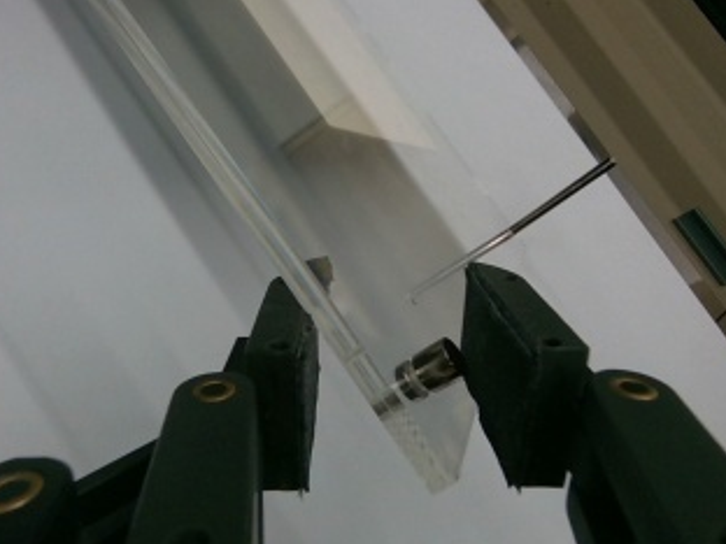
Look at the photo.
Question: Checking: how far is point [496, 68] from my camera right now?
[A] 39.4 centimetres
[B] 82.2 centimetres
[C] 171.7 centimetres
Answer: [A] 39.4 centimetres

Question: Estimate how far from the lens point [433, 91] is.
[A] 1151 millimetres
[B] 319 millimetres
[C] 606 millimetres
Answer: [B] 319 millimetres

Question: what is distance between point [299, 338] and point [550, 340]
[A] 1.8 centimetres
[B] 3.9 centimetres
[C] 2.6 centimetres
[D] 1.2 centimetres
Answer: [B] 3.9 centimetres

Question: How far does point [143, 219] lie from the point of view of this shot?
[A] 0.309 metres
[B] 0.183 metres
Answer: [B] 0.183 metres

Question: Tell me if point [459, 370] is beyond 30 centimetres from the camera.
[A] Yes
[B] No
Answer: [B] No

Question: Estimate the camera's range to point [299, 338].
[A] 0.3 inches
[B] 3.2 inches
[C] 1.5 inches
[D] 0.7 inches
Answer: [B] 3.2 inches

